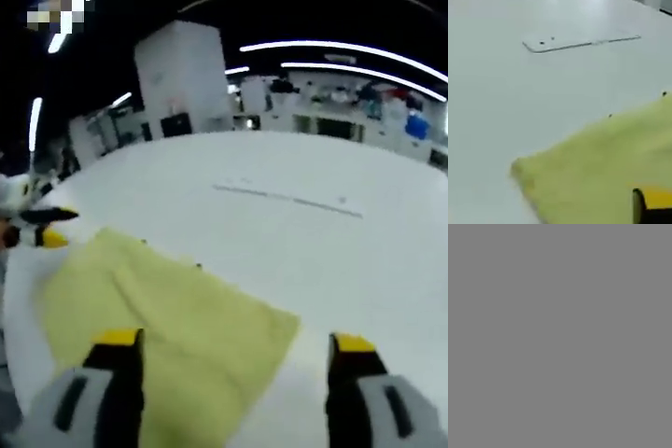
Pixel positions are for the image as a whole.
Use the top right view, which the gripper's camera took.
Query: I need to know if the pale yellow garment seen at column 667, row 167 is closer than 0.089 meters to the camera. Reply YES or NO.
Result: NO
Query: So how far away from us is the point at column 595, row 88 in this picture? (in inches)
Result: approx. 12 inches
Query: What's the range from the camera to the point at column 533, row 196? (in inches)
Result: approx. 7 inches
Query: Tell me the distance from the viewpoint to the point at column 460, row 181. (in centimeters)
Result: approx. 18 centimeters
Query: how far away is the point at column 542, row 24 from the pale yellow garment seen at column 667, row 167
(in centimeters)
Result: approx. 41 centimeters
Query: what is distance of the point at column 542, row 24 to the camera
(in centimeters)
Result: approx. 49 centimeters
